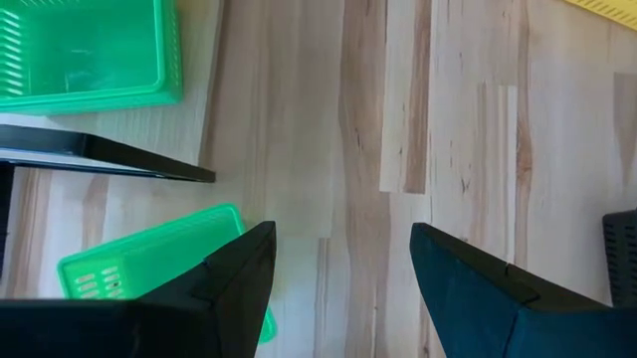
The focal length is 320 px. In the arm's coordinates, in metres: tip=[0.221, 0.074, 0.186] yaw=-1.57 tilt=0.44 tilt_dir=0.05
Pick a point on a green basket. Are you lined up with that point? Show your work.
Green basket: at (149, 264)
Where the gripper would land: (338, 221)
Gap right in the image ≈ -0.181 m
Gap up in the image ≈ -0.040 m
Image right, in the arm's axes = (cos(yaw), sin(yaw)) = (cos(-1.57), sin(-1.57)) = (0.001, -1.000)
Image up, in the arm's axes = (-sin(yaw), cos(yaw)) = (1.000, 0.001)
Move = gap right × image right + gap up × image up = -0.181 × (0.001, -1.000) + (-0.040) × (1.000, 0.001) = (-0.040, 0.181) m
New position = tip + move = (0.221, 0.074) + (-0.040, 0.181) = (0.181, 0.255) m
Distance to move = √((-0.040)² + 0.181²) = 0.185 m
Lined up (within 0.02 m)? 0.185 ≥ 0.02, so no
